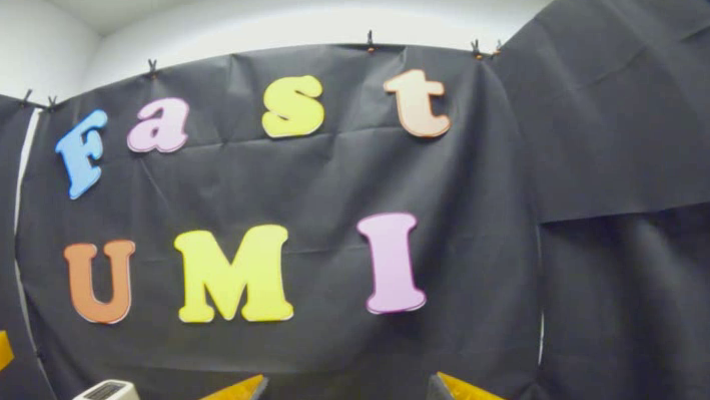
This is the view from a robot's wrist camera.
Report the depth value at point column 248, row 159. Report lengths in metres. Its depth is about 0.954 m.
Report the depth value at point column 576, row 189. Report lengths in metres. Its depth is about 0.743 m.
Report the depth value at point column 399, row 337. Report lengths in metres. Its depth is about 0.827 m.
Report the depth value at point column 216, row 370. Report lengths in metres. Its depth is about 0.749 m.
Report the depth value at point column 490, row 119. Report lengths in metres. Its depth is about 1.018 m.
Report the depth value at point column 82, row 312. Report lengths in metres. Its depth is about 0.720 m.
